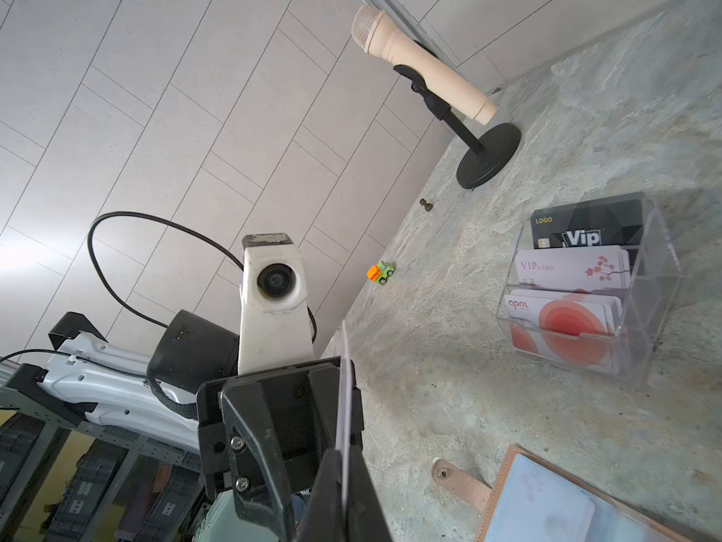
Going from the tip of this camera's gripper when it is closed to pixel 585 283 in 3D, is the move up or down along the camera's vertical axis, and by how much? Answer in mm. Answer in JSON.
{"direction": "up", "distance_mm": 45}

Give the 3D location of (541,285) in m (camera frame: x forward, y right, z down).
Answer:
(0.295, 0.167, 0.013)

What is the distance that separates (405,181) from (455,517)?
25.91 inches

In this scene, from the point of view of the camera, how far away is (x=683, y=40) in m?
0.37

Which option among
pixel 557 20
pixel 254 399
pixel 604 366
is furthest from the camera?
pixel 557 20

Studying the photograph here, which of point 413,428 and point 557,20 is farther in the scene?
point 557,20

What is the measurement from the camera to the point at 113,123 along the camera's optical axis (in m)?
0.59

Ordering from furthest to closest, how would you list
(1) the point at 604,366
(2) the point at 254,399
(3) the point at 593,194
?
(3) the point at 593,194
(1) the point at 604,366
(2) the point at 254,399

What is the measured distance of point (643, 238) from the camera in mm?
238

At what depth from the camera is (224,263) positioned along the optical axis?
697 mm

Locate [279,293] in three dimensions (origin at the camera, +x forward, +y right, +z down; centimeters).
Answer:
(19.2, -5.3, 1.4)

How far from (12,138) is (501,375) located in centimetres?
91.5

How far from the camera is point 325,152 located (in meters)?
0.72

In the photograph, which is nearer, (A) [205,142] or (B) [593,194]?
(B) [593,194]

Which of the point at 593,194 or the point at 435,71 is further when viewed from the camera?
the point at 435,71

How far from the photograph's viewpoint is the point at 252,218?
2.300 ft

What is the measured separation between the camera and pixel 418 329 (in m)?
0.48

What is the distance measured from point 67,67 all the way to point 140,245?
32.8 cm

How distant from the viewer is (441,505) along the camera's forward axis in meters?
0.31

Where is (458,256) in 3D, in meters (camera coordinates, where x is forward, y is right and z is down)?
(0.491, 0.150, -0.019)

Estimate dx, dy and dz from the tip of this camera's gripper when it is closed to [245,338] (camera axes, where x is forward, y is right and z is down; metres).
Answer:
(0.094, -0.068, -0.015)

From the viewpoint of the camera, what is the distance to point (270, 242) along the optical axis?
200 mm

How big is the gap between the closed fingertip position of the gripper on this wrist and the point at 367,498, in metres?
0.03

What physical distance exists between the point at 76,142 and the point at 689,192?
3.004ft

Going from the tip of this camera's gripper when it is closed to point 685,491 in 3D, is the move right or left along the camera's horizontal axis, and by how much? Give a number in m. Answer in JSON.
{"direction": "right", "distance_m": 0.204}

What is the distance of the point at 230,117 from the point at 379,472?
0.69m

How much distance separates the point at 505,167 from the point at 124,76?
28.80 inches
